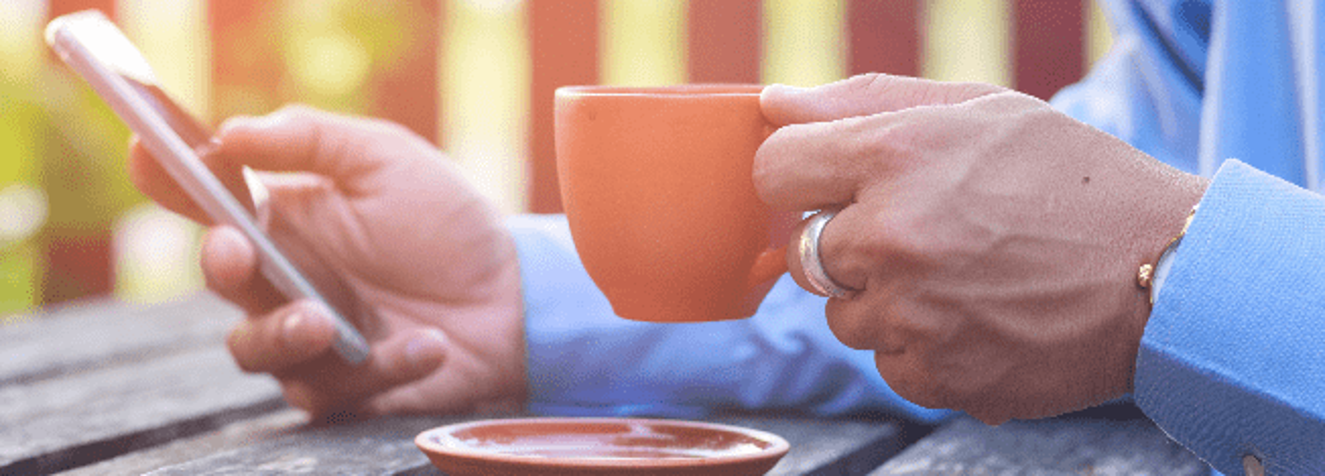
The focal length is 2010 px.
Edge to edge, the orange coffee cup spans 7.3 cm.
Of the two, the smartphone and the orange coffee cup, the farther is the smartphone.
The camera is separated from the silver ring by 54.4 cm.
